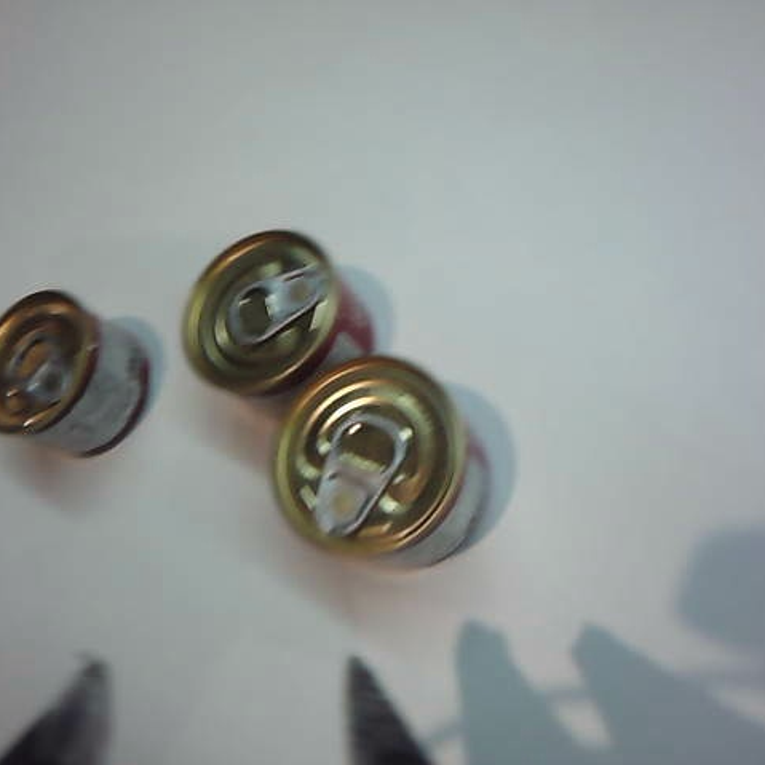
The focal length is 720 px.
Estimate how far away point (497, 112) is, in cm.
25.6
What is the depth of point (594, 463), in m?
0.204
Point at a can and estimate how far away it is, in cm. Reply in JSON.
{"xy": [58, 376], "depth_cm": 25.5}
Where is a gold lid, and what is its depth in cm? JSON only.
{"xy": [371, 459], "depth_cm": 19.3}
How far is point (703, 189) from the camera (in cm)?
21.6
